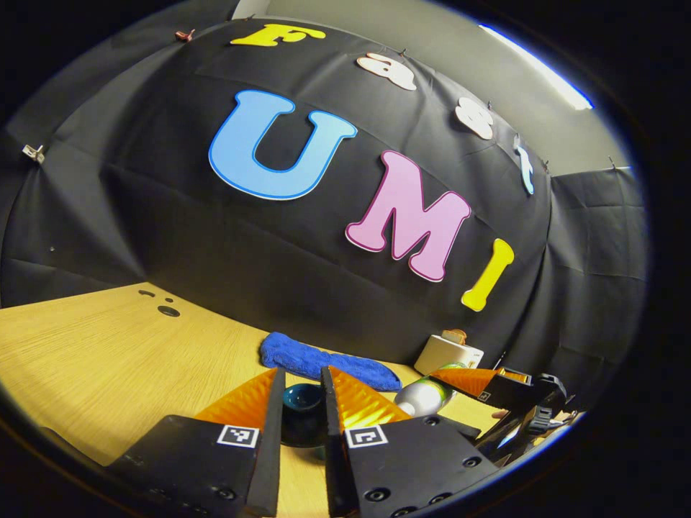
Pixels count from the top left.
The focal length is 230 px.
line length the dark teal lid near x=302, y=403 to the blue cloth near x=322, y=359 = 421mm
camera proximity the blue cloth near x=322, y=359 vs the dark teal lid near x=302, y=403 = The dark teal lid
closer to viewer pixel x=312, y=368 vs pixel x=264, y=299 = Pixel x=312, y=368
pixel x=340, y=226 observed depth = 592mm
